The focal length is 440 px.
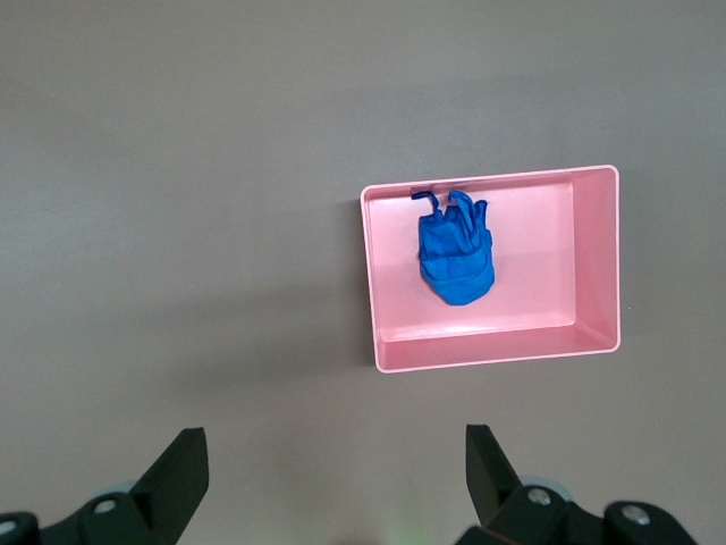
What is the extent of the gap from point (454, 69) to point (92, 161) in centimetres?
53.1

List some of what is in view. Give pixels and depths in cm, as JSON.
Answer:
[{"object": "pink bin", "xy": [499, 350], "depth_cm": 60.2}, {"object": "wad", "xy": [456, 261], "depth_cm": 62.0}]

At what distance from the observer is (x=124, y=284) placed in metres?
0.652

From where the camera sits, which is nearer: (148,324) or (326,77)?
(326,77)

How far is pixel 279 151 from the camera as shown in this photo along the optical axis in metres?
0.625

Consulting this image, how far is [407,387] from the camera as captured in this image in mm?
679

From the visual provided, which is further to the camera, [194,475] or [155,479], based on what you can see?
[194,475]

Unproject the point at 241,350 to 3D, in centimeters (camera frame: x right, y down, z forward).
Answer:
(-19.0, 11.6, 66.8)

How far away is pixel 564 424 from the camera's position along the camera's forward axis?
68.9 centimetres

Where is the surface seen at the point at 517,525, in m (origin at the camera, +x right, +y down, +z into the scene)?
(0.033, 0.054, 0.094)

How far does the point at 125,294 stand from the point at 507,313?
0.575m

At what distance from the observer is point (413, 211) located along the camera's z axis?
0.640 m

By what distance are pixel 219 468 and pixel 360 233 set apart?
1.432ft

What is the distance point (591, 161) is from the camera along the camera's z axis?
629mm

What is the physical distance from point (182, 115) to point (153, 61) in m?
0.080

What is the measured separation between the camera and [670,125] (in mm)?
621

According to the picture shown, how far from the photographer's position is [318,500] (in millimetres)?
706

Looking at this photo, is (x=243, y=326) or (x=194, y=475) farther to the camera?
(x=243, y=326)
